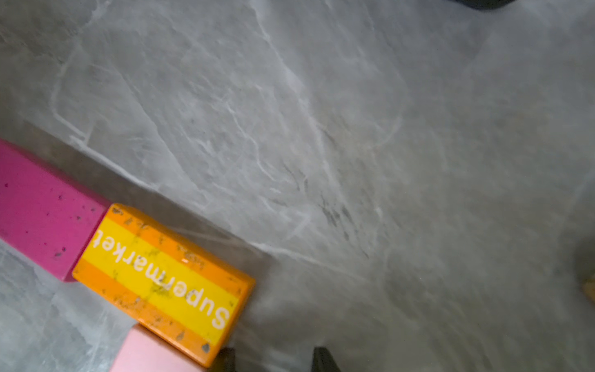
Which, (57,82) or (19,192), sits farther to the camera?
(57,82)

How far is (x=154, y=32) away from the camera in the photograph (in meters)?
0.13

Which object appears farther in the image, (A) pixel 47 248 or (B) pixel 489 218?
(B) pixel 489 218

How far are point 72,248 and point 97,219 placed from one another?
0.01m

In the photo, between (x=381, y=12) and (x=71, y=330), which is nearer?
(x=71, y=330)

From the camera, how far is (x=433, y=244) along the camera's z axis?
10.7cm

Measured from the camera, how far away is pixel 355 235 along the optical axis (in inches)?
4.22

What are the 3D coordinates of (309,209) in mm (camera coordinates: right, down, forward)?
(4, 9, 109)

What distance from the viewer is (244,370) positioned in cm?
9.4

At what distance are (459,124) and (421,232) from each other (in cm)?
4.4

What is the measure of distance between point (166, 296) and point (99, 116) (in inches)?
3.28

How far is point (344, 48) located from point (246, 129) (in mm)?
54

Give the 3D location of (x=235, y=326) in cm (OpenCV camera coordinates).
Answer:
(-2.4, 4.9, 9.8)

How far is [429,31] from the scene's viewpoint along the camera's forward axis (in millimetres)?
129

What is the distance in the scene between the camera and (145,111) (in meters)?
0.12

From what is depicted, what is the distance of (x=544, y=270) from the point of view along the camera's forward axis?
10.6cm

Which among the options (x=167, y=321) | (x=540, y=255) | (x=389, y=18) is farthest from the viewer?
(x=389, y=18)

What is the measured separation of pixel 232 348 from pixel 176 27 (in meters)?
0.13

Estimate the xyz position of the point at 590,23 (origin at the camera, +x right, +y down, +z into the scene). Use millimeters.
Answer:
(120, -62, 131)

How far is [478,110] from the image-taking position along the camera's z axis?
121 millimetres

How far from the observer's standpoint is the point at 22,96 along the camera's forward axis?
0.12m

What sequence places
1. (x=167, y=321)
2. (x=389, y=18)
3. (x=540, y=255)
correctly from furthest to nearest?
(x=389, y=18)
(x=540, y=255)
(x=167, y=321)

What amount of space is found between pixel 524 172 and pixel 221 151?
0.12 m
